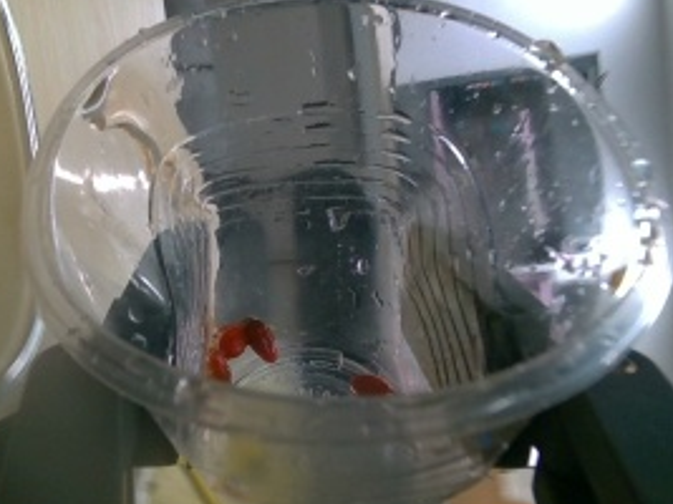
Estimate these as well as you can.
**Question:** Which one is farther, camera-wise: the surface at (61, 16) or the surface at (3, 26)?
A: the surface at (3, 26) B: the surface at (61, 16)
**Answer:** B

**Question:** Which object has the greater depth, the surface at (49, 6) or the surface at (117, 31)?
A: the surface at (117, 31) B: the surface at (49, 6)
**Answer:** A

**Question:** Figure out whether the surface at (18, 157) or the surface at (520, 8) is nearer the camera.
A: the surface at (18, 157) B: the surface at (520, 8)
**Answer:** A

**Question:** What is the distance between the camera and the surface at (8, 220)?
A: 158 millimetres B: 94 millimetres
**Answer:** A

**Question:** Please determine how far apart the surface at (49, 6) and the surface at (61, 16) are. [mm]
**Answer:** 12 millimetres.

